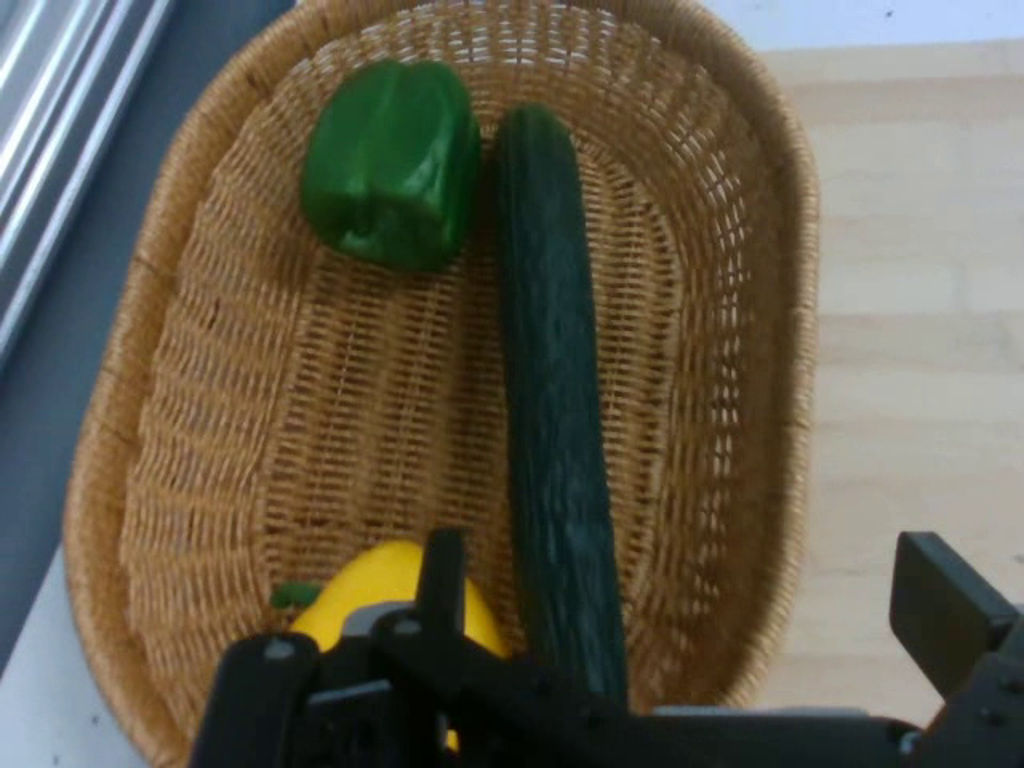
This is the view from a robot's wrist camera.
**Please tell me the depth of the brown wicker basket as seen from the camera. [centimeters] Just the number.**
42.8

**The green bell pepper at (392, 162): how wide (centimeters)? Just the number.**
7.3

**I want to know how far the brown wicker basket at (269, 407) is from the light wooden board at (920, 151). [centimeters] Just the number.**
31.7

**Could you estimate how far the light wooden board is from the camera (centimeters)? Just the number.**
44.7

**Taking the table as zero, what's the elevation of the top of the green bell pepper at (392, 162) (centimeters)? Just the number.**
6.9

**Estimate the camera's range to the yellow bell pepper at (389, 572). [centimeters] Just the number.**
33.9

